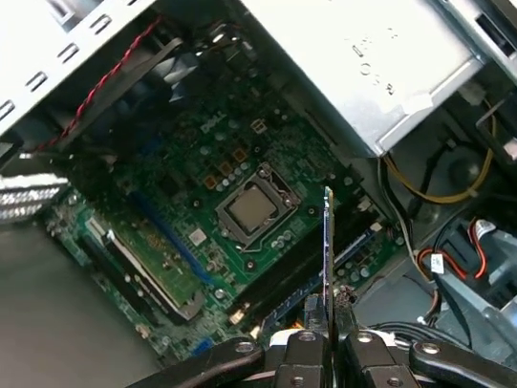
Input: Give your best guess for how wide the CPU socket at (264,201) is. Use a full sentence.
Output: The CPU socket at (264,201) has a width of 48 mm.
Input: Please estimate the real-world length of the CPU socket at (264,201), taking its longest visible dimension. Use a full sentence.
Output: The estimate for the length of the CPU socket at (264,201) is 70 mm.
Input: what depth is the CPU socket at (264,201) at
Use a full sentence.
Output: The scene depth at the CPU socket at (264,201) is 342 mm.
